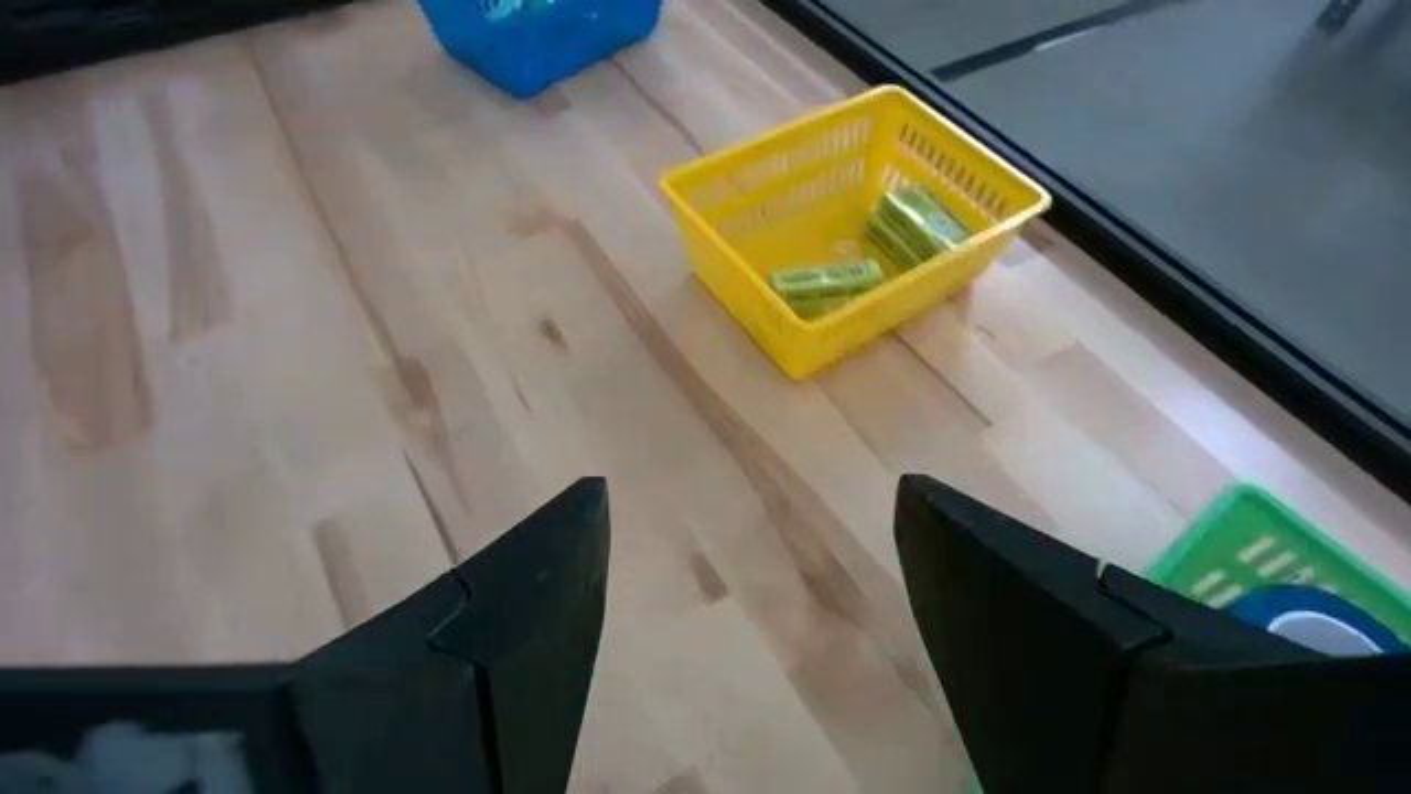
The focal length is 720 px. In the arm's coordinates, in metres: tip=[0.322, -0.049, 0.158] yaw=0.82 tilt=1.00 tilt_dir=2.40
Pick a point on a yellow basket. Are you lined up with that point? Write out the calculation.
Yellow basket: pixel (849, 210)
Spot straight below the gripper: (743, 748)
Offset right in the picture ≈ 0.068 m
Offset up in the picture ≈ 0.276 m
Picture right, in the arm's axes = (cos(yaw), sin(yaw)) = (cos(0.82), sin(0.82)) = (0.682, 0.731)
Picture up, in the arm's axes = (-sin(yaw), cos(yaw)) = (-0.731, 0.682)
Move = offset right × picture right + offset up × picture up = 0.068 × (0.682, 0.731) + 0.276 × (-0.731, 0.682) = (-0.155, 0.238) m
Goal = tip + move = (0.322, -0.049) + (-0.155, 0.238) = (0.167, 0.189) m
Distance to move = √((-0.155)² + 0.238²) = 0.284 m
Lined up (within 0.02 m)? 0.284 ≥ 0.02, so no
